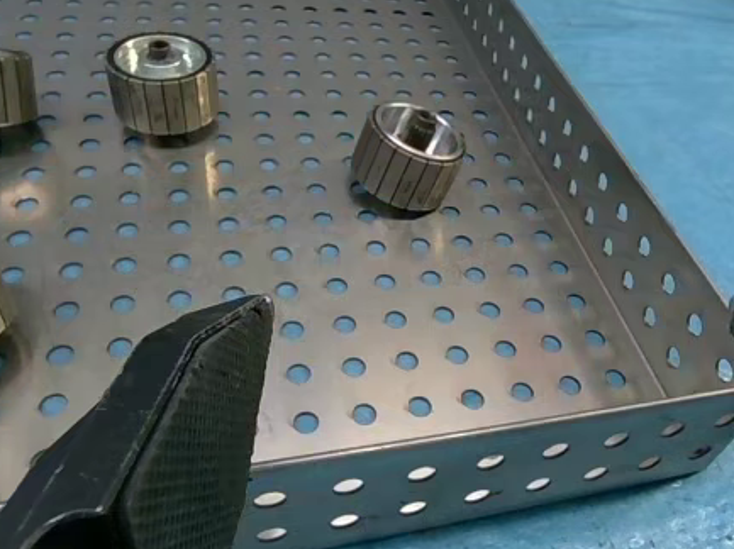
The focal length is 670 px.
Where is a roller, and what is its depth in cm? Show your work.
Pixel: (407, 156)
Edge pixels: (359, 134), (453, 181)
Apparent size = √((453 − 359)² + (181 − 134)²) = 105 px
True size ≈ 3.5 cm
Distance = focal length × true size / apparent size = 670 × 3.5 / 105 = 22.3 cm
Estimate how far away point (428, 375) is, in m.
0.184
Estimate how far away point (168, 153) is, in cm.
23.6
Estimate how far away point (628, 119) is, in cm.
30.0
